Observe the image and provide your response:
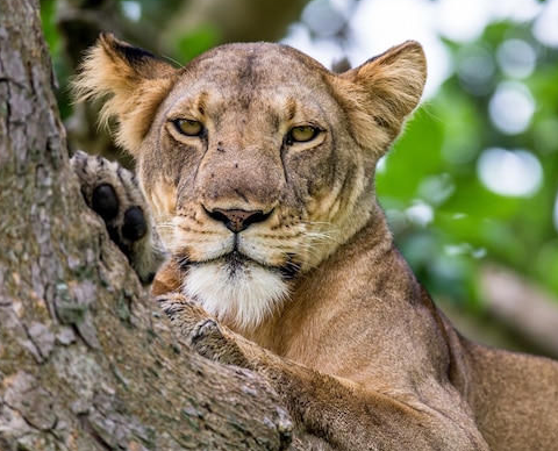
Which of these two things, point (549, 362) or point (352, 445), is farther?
point (549, 362)

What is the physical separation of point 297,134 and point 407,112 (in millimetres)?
1411

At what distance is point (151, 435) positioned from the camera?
8.07 metres

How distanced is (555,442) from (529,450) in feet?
0.70

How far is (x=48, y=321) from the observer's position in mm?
7678

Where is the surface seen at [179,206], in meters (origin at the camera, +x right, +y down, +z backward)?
(-0.49, -0.09, -12.24)

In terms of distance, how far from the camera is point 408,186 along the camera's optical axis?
23706 mm

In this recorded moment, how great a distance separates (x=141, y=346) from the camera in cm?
824

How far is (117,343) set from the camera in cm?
807

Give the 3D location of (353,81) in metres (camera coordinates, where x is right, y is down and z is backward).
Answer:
(0.42, -0.80, -13.84)

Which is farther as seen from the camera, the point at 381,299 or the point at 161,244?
the point at 381,299

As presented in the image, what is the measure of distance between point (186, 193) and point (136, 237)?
7.65 feet

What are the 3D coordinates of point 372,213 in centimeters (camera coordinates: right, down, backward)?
(51, -7, -1349)

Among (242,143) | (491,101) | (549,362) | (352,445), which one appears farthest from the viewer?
(491,101)

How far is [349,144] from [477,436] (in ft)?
7.28

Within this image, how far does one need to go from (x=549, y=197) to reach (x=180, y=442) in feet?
66.0

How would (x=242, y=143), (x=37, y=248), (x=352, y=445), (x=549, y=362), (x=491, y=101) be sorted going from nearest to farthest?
1. (x=37, y=248)
2. (x=352, y=445)
3. (x=242, y=143)
4. (x=549, y=362)
5. (x=491, y=101)

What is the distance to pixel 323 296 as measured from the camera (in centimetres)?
1255

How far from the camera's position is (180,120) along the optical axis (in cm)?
1297

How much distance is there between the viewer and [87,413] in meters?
7.78

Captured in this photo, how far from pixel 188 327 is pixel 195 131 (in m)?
2.93

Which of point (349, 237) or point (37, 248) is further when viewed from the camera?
point (349, 237)

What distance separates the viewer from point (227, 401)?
28.3 ft
